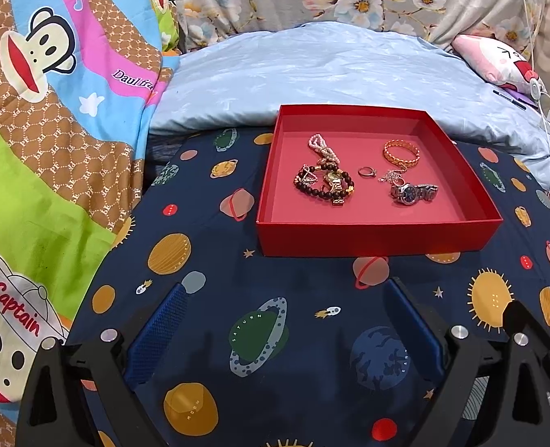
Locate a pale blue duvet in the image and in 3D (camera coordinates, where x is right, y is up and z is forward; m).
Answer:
(344, 79), at (0.146, 0.306, 0.456)

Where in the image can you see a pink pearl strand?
[320,146]

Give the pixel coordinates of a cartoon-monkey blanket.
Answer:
[38, 127]

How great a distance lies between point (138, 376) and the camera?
6.5 centimetres

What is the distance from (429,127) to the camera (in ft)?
1.037

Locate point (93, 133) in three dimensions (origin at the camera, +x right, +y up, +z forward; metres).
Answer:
(-0.331, 0.156, 0.343)

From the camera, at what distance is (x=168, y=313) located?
0.314 ft

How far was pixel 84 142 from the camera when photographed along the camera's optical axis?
0.320 metres

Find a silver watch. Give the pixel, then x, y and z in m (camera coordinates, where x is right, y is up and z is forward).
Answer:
(412, 192), at (0.159, 0.034, 0.257)

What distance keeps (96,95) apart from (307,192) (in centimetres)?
46.1

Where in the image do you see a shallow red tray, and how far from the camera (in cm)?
[376,236], 19.9 cm

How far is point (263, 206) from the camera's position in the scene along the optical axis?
227mm

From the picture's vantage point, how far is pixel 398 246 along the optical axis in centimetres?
20.9

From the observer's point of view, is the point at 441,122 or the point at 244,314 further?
the point at 441,122

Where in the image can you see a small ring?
(366,172)

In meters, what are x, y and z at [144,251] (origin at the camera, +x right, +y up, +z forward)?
(-0.148, -0.033, 0.256)

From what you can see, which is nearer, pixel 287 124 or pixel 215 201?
pixel 215 201

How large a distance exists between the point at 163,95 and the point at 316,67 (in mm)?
371

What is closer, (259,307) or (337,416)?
(337,416)

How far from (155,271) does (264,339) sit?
13.2cm

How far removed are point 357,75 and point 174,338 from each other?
1.918 ft

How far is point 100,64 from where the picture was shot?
37.2 centimetres

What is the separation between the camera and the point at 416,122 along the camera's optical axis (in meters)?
0.340
